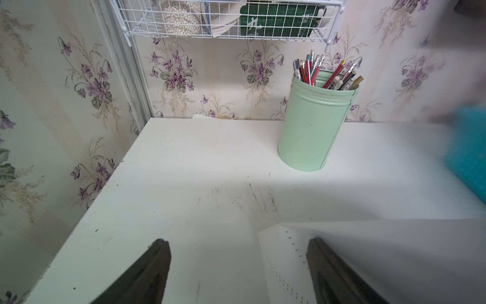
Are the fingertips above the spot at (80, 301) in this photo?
yes
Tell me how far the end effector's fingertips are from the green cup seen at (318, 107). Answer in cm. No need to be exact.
23
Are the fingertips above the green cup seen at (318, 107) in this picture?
no
